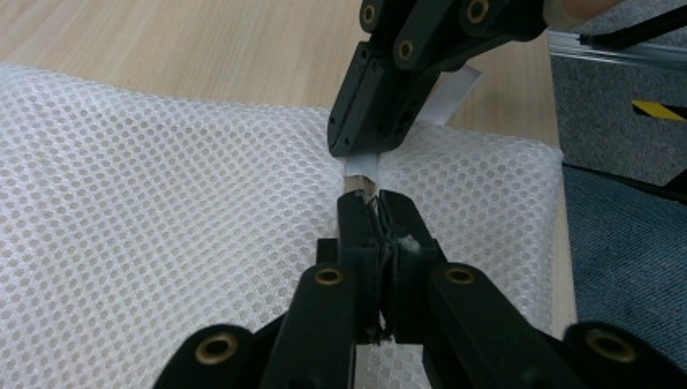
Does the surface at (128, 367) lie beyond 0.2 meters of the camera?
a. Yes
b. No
b.
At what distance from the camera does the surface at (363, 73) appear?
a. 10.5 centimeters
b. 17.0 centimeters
a.
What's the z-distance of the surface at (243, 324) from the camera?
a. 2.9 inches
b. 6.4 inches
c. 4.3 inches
c.
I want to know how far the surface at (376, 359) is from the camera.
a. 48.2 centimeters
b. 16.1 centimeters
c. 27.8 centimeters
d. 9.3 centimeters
d.
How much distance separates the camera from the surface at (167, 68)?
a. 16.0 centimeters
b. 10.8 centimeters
a.
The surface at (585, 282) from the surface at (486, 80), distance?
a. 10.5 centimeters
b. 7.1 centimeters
a.
